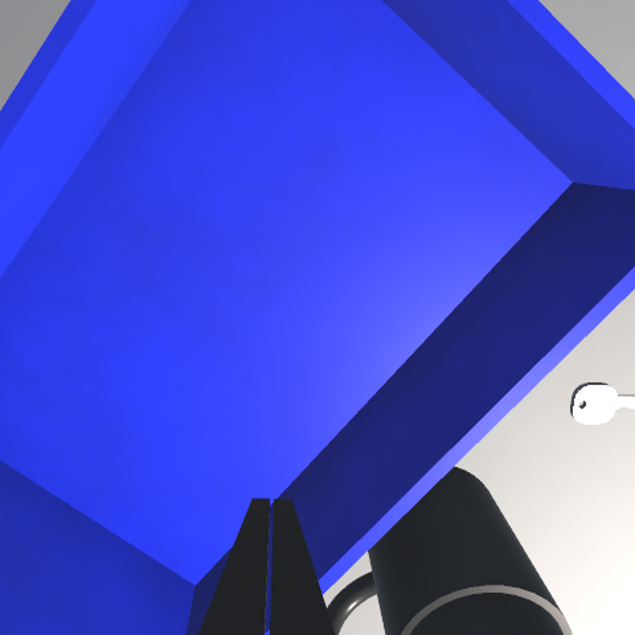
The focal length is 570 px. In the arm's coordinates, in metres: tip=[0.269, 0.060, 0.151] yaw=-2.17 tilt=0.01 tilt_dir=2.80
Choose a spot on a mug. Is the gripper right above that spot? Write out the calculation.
Mug: at (450, 566)
Spot straight below the gripper: (277, 326)
Offset right in the image ≈ 0.066 m
Offset up in the image ≈ -0.069 m
Image right, in the arm's axes = (cos(yaw), sin(yaw)) = (cos(-2.17), sin(-2.17)) = (-0.564, -0.826)
Image up, in the arm's axes = (-sin(yaw), cos(yaw)) = (0.826, -0.564)
Move = offset right * image right + offset up * image up = 0.066 * (-0.564, -0.826) + (-0.069) * (0.826, -0.564) = (-0.094, -0.016) m
Target = tip + move = (0.269, 0.060) + (-0.094, -0.016) = (0.175, 0.044) m
Distance to move = sqrt((-0.094)^2 + (-0.016)^2) = 0.095 m
Lined up (within 0.02 m)? 0.095 >= 0.02, so no
